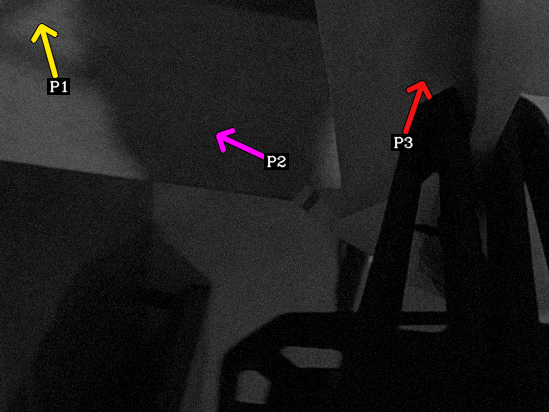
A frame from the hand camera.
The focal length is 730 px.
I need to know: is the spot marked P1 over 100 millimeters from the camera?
Yes
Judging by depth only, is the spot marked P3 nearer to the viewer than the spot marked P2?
Yes
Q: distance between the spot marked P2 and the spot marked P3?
~153 millimeters
